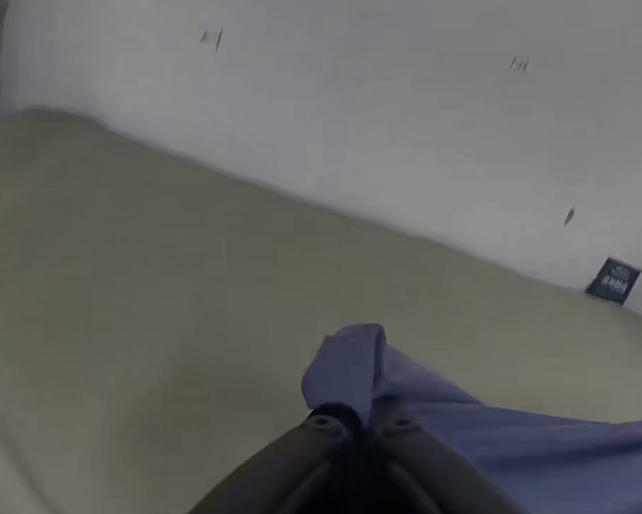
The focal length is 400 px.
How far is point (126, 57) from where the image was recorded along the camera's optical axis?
791 millimetres

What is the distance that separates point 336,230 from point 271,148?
252 millimetres

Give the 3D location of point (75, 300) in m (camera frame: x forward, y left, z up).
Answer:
(0.436, 0.303, -0.057)

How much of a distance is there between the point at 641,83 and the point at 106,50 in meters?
1.287

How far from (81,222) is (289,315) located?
0.351 m

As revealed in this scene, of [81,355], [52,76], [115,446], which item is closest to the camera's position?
[115,446]

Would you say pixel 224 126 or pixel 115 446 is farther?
pixel 224 126

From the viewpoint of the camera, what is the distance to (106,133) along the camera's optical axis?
2.666 ft

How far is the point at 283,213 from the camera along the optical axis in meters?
0.796

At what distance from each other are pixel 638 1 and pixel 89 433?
1226 millimetres

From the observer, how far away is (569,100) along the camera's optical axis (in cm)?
74.0

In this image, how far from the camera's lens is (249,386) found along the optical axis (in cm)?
44.0

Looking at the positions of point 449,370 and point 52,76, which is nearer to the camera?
point 449,370

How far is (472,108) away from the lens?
78.6 centimetres

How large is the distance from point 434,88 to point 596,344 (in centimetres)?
70.2

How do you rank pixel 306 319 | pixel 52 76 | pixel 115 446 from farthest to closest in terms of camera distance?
pixel 52 76 → pixel 306 319 → pixel 115 446

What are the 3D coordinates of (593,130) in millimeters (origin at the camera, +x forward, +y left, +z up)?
(766, -642, 297)

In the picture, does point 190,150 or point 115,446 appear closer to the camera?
point 115,446

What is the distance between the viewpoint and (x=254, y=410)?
0.415m

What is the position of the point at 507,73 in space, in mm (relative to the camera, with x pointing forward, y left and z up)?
(732, -395, 394)

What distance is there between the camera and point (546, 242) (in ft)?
3.108

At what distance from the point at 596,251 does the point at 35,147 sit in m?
1.391

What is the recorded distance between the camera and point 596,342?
0.781 m
